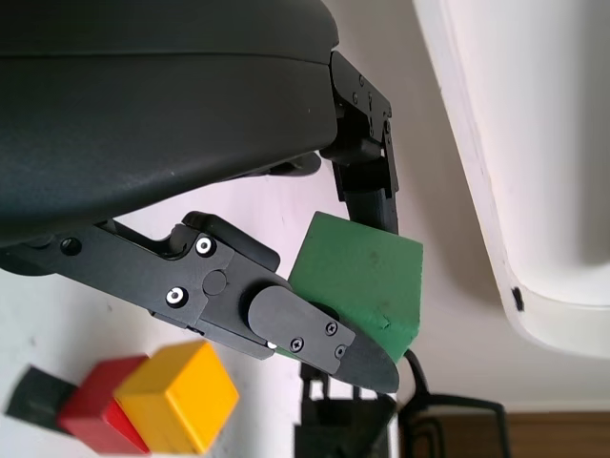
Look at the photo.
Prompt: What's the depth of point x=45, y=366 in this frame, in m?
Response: Depth: 0.221 m.

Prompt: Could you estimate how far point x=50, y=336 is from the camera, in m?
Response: Approximately 0.226 m.

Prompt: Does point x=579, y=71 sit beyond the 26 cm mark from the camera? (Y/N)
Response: Y.

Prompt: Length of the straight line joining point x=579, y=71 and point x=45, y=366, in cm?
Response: They're about 56.5 cm apart.

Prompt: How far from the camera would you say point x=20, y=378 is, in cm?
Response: 20.9 cm.

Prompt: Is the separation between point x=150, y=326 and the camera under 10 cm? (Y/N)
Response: N.

